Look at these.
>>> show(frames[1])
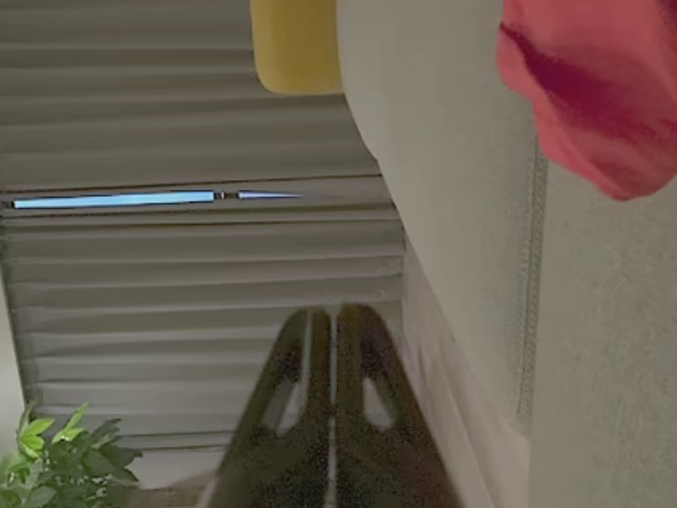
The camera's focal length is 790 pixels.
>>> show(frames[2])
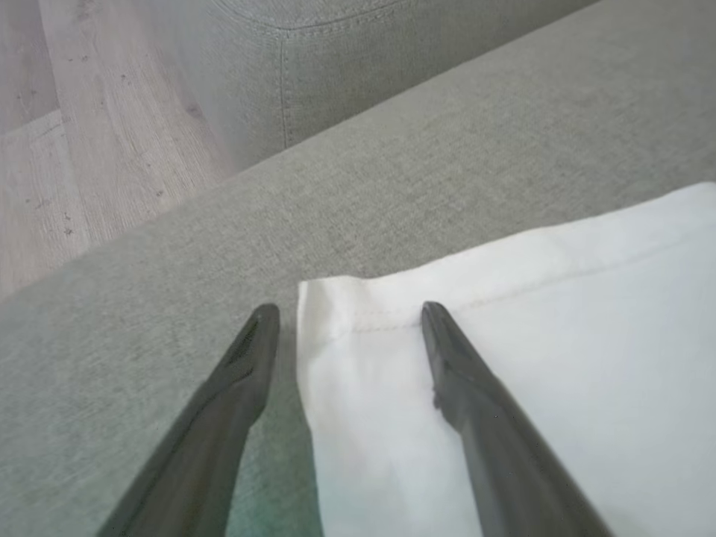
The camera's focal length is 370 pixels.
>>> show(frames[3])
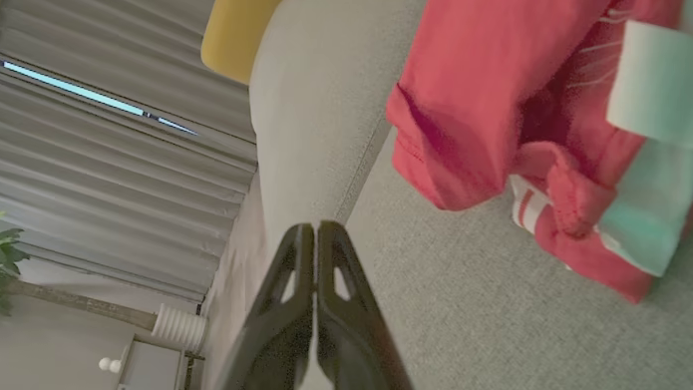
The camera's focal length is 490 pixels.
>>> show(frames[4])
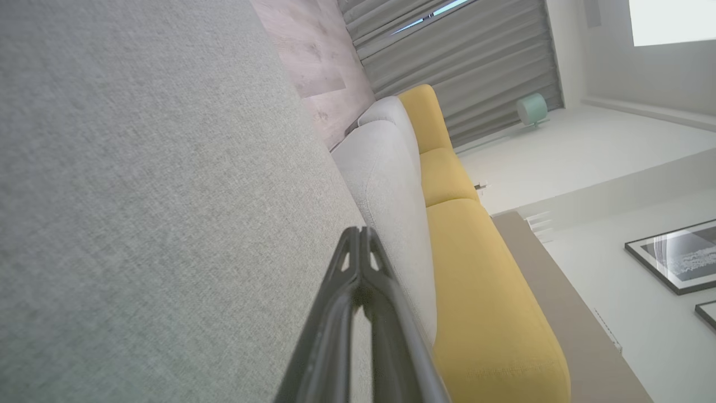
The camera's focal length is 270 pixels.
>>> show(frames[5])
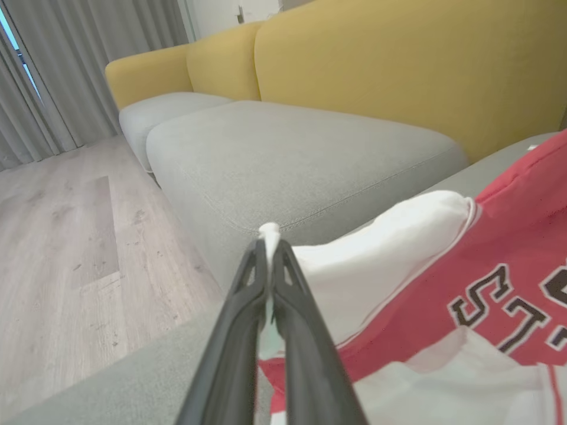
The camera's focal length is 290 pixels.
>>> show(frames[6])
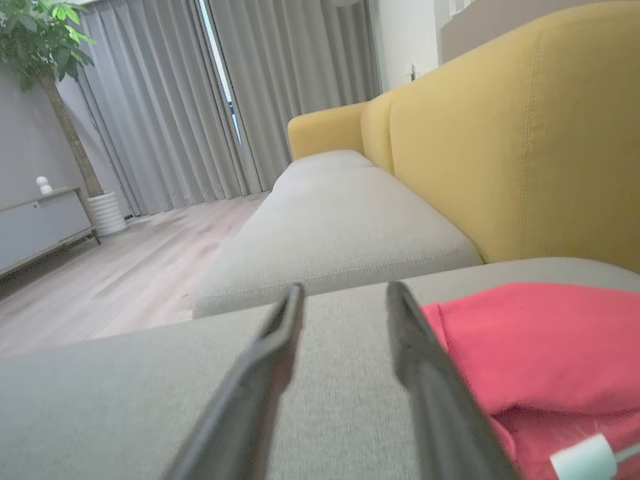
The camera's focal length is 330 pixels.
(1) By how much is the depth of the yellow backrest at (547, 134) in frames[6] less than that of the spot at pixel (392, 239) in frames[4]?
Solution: 0.7 ft.
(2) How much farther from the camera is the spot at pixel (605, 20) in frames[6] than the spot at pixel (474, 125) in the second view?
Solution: 0.9 ft.
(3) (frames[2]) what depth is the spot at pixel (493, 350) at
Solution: About 0.3 ft.
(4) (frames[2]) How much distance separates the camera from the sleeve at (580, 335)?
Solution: About 0.3 ft.
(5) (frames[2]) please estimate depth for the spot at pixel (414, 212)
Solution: About 0.4 ft.
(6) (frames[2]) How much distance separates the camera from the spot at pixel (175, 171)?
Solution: About 2.0 ft.
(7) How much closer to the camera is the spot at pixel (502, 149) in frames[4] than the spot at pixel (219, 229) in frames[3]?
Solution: 3.6 ft.
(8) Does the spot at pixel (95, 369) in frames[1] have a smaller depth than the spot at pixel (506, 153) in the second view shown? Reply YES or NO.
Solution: NO.
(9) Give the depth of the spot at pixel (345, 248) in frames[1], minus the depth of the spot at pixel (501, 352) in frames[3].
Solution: 12.2 ft.
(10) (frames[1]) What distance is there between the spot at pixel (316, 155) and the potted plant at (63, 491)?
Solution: About 6.2 ft.
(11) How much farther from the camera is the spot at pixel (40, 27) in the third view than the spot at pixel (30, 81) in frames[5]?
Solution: 2.5 ft.
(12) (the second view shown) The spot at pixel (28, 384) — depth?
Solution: About 0.3 ft.
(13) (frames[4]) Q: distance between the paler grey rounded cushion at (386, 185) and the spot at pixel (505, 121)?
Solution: About 10.8 ft.
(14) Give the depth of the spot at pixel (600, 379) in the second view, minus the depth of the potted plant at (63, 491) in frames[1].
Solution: -10.7 ft.
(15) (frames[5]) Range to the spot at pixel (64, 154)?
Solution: About 8.6 ft.
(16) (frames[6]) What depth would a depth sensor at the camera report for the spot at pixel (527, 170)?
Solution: About 1.6 ft.
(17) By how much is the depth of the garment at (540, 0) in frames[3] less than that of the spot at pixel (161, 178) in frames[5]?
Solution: 2.8 ft.
